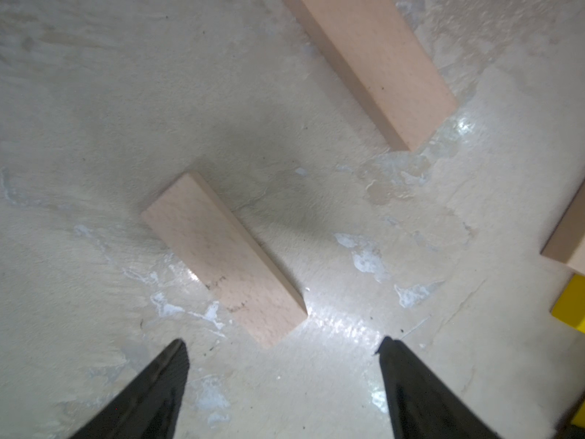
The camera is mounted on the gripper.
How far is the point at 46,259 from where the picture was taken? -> 12.4 centimetres
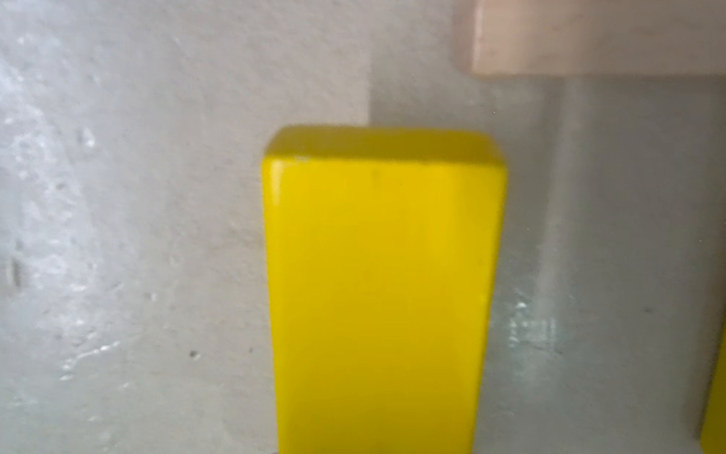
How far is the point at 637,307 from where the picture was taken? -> 11.6 centimetres
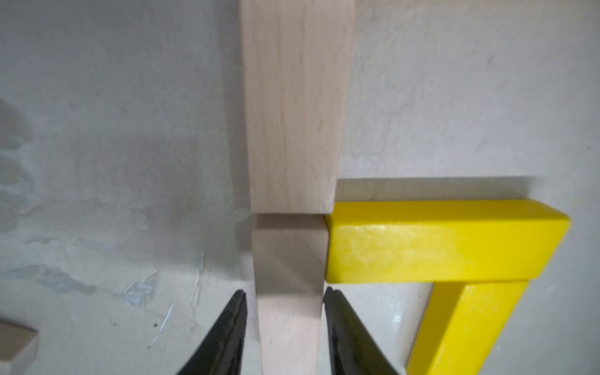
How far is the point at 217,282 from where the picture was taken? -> 10.3 centimetres
